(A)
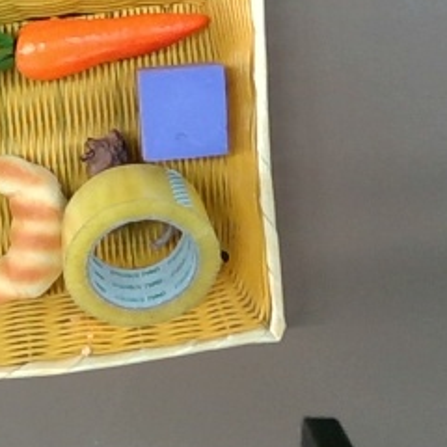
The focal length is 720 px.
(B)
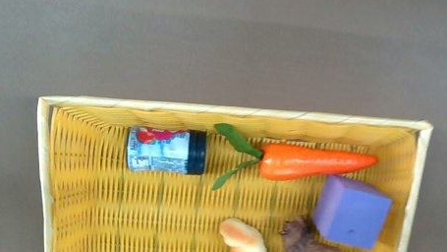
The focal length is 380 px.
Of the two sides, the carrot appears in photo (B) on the right.
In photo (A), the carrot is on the left.
